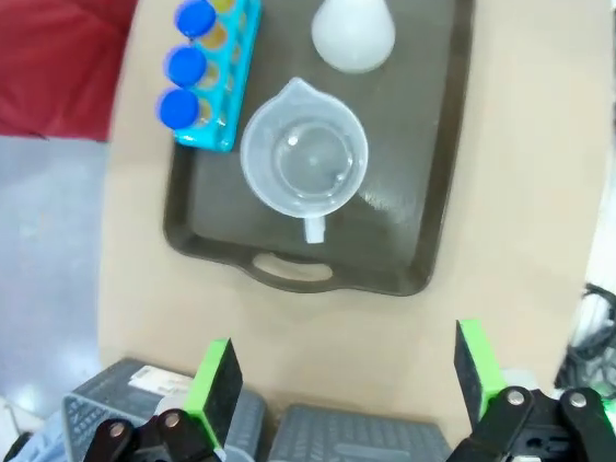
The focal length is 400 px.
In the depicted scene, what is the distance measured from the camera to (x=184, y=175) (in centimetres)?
40.6

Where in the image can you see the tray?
(308, 277)

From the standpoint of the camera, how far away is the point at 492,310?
421 mm

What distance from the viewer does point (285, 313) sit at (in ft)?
1.44

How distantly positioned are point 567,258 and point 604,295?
0.758 ft

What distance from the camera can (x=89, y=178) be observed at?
4.573 feet

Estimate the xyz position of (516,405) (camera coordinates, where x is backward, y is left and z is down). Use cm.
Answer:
(-8.4, -5.3, 4.4)

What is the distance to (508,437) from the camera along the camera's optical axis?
0.245 feet

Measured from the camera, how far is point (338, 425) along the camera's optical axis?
1.353 feet

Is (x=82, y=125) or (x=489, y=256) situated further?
(x=82, y=125)

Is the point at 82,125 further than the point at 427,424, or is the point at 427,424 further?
the point at 82,125

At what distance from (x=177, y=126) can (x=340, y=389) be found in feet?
1.12

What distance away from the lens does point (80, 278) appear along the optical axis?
4.771ft

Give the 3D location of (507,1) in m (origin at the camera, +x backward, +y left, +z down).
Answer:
(-0.367, -0.232, -0.266)

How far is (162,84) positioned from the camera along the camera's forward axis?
40.9 centimetres

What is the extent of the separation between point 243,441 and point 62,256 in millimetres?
1467

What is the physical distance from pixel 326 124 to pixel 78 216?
140.2 cm

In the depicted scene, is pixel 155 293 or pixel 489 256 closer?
pixel 489 256
